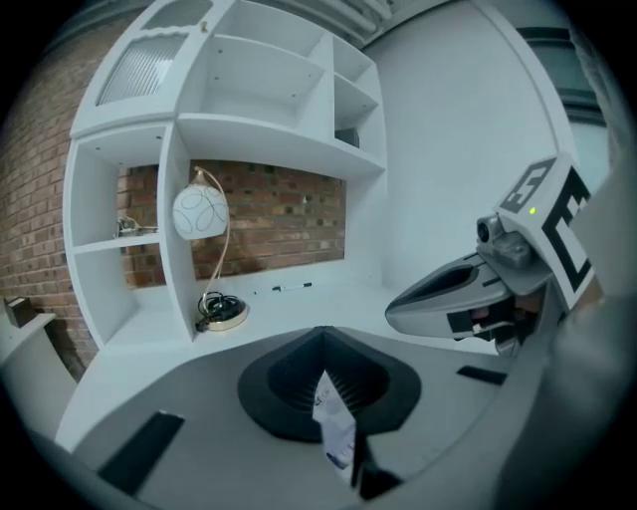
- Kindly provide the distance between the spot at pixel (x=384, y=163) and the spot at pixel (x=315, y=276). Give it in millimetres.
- Approximately 555 mm.
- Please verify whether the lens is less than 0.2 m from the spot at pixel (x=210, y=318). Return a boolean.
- False
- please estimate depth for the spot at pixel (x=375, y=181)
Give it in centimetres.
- Somewhere near 56.8 cm.
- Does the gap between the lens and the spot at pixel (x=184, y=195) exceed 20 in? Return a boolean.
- False
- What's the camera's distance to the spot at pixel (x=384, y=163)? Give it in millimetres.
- Roughly 514 mm from the viewpoint.
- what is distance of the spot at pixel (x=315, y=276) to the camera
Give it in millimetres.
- Roughly 666 mm from the viewpoint.
